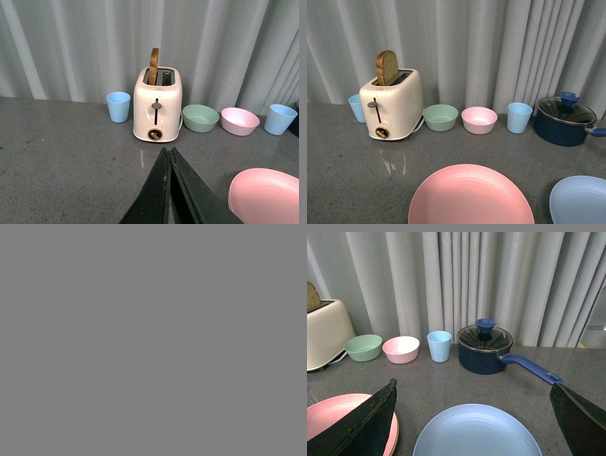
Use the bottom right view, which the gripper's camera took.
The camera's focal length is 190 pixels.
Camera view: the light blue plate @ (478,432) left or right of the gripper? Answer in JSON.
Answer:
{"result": "right"}
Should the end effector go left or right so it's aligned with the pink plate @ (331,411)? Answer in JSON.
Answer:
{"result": "left"}
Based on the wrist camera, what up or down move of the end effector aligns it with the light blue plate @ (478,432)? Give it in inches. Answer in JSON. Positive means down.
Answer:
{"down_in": 10.7}
